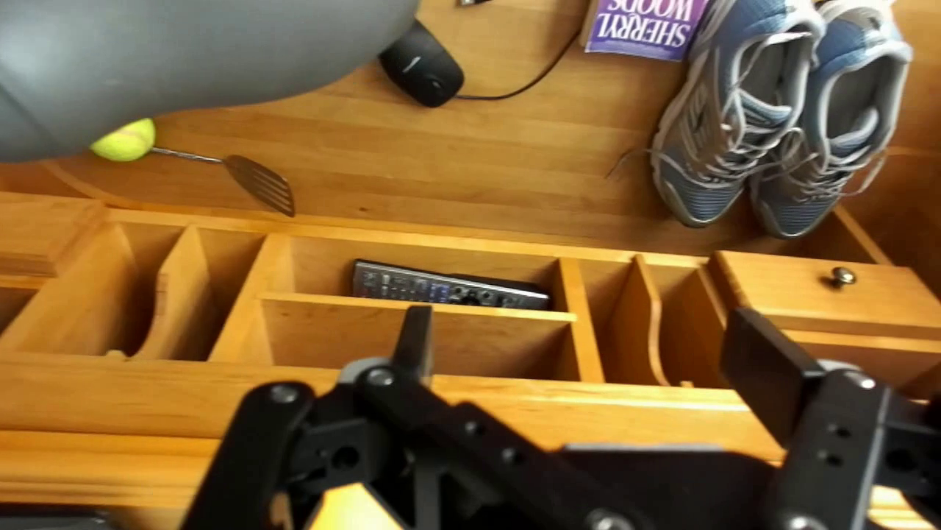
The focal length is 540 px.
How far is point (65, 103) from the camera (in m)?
0.154
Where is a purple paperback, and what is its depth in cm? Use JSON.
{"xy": [645, 28], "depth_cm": 50.2}
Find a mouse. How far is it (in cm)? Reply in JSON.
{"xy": [420, 65], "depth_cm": 52.7}
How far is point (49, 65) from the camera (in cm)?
14.8
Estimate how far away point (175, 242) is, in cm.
49.8
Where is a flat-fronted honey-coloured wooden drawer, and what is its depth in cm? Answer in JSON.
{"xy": [886, 306], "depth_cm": 49.2}
